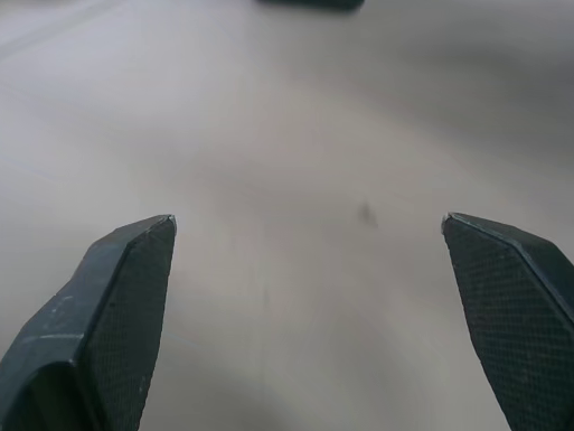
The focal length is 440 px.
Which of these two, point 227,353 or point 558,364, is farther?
point 227,353

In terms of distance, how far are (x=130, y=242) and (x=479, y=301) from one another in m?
0.066

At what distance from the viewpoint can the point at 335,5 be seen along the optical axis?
0.864 ft

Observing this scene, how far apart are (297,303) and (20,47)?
0.189m

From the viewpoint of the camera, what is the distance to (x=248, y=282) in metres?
0.130

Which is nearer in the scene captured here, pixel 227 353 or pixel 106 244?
pixel 106 244

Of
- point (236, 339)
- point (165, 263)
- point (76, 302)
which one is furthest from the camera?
point (236, 339)

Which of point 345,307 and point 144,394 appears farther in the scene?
point 345,307

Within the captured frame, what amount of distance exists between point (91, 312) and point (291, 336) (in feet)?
0.227

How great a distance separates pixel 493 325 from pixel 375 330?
0.043 metres

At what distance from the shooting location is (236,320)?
0.121 m

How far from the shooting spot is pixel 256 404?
0.343 feet

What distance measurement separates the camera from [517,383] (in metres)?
0.074

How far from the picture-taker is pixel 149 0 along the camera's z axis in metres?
0.253

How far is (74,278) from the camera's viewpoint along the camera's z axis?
0.067 metres

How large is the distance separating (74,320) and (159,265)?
3.0 cm

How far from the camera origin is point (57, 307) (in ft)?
0.201

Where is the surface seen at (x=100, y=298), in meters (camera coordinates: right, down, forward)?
(-0.027, 0.012, 0.063)

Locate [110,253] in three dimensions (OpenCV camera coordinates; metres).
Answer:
(-0.029, 0.006, 0.072)

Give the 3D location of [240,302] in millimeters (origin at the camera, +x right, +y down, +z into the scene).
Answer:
(-13, 25, 125)

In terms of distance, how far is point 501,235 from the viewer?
0.080 meters

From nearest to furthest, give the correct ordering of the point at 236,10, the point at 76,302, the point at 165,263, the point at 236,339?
the point at 76,302
the point at 165,263
the point at 236,339
the point at 236,10
